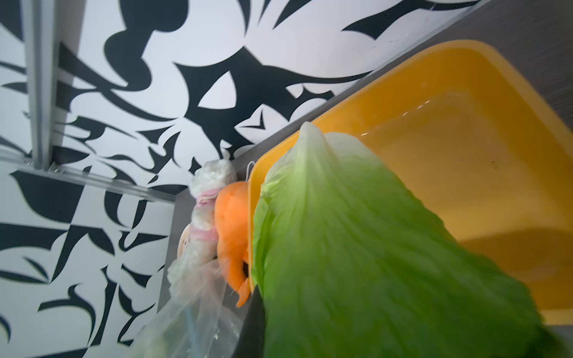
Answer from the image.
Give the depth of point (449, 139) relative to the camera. Roughly 238 millimeters from the viewpoint.
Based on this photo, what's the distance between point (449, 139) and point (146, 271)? About 926 millimeters.
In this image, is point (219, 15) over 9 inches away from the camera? Yes.
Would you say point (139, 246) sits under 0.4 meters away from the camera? No.
